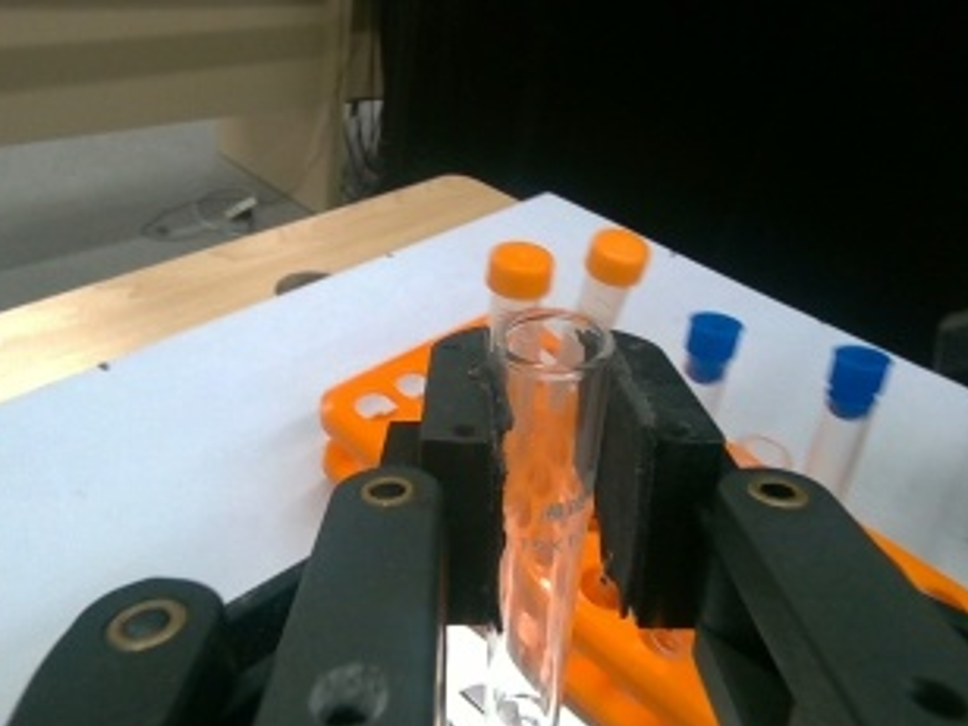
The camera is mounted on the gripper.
Which side should I shove the blue cap located at [862, 363] from, left or right, so it slides out of the frame across the closer side edge? left
Which direction, right or left in the image, do you nudge the blue cap located at [862, 363] to move it nearer the orange cap located at [520, 271]? left
Someone directly behind the camera, looking where it looks, wants to face the orange plastic rack located at [636, 693]. Should they turn left or right? right
If the robot grabbed at the view's centre and missed the orange plastic rack located at [636, 693], which way should the next attempt move, right or left? right
